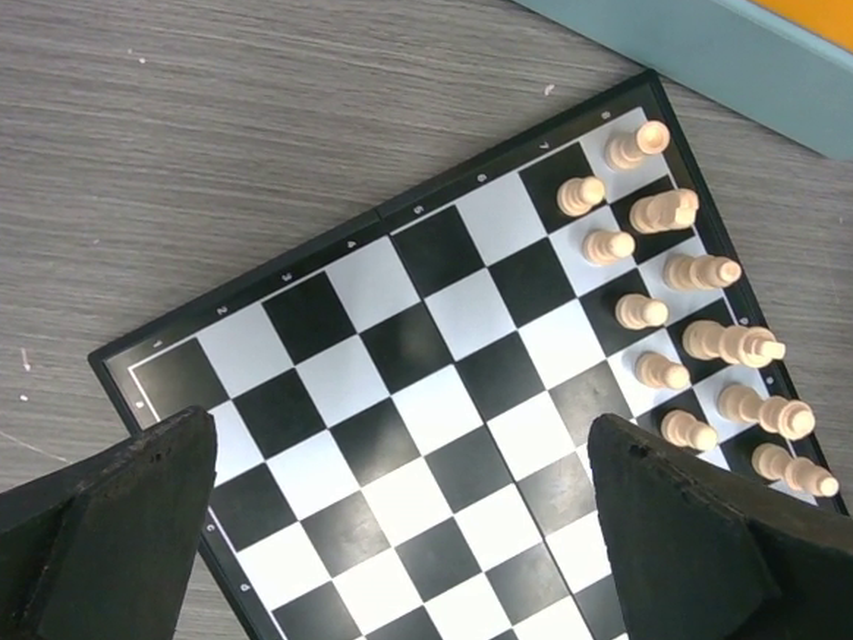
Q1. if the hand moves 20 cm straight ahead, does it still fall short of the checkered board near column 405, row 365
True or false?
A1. false

